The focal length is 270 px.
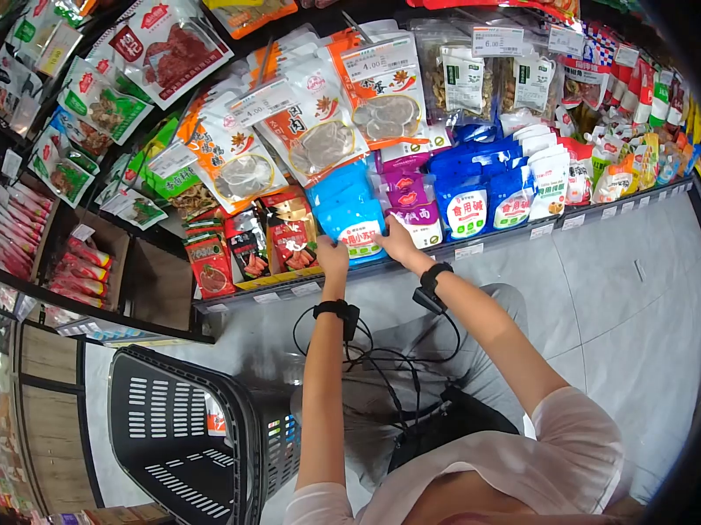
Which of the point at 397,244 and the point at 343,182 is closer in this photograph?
the point at 397,244

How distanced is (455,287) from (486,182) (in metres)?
0.278

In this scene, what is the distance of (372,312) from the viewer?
0.771 m

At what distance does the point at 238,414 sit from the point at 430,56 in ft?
2.157

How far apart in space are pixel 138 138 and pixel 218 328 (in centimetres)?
70.8

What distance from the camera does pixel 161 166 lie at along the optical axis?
30.5cm

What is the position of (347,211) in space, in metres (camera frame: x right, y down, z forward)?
(-0.005, -0.108, 0.571)

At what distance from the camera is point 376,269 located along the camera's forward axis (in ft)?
2.309

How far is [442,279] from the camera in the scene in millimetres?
438

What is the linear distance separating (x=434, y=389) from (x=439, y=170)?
1.599 ft

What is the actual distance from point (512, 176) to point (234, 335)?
960mm

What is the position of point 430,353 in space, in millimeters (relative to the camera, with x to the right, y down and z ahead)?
(181, 200, 558)

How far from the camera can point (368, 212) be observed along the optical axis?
564 mm

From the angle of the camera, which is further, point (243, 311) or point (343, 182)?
point (243, 311)

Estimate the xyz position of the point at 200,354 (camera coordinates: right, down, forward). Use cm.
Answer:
(-55.6, 35.3, 85.7)

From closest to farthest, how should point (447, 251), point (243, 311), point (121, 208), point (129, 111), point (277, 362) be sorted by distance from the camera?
point (129, 111) → point (121, 208) → point (447, 251) → point (277, 362) → point (243, 311)

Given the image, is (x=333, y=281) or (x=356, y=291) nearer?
(x=333, y=281)

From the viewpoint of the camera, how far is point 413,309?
757 millimetres

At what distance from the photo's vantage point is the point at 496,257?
2.451 feet

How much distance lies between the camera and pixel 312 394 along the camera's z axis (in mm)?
343

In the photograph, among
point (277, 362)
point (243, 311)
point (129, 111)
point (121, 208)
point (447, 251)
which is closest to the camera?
point (129, 111)

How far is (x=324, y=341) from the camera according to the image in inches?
16.00

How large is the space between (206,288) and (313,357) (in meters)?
0.559
